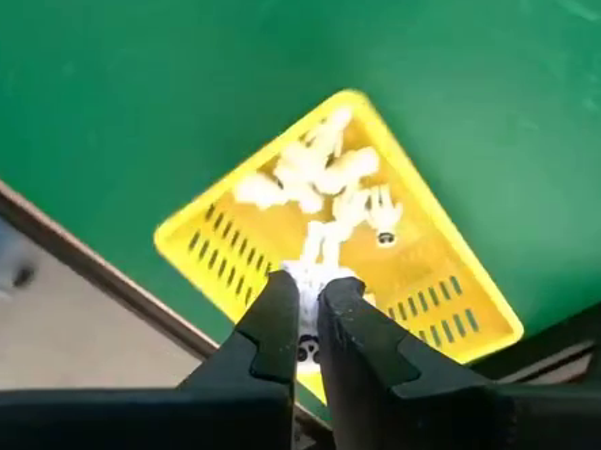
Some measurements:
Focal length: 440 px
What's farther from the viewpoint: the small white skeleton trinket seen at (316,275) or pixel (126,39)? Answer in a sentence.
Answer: It's pixel (126,39).
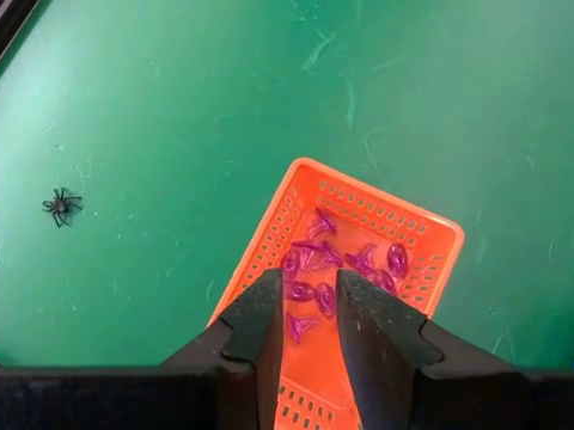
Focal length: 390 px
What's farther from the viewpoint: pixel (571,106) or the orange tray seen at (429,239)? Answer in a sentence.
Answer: It's pixel (571,106).
